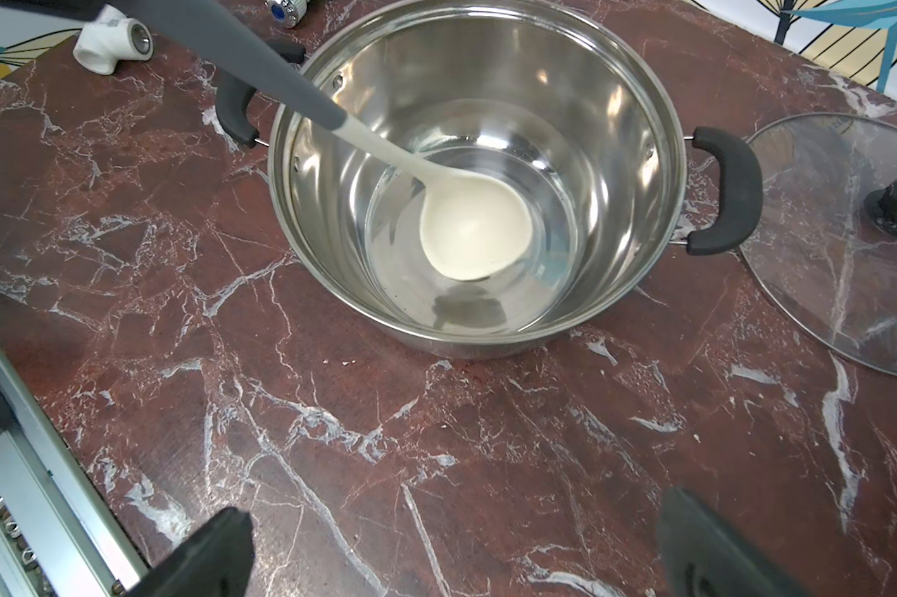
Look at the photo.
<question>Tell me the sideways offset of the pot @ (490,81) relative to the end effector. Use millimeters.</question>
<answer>right 29 mm</answer>
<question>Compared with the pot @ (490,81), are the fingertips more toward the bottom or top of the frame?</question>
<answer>bottom</answer>
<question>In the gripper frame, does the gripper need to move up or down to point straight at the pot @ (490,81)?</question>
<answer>up</answer>
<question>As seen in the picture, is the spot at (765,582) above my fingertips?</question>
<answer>no</answer>
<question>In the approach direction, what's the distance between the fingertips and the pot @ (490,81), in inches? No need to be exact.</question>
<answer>roughly 13 in</answer>
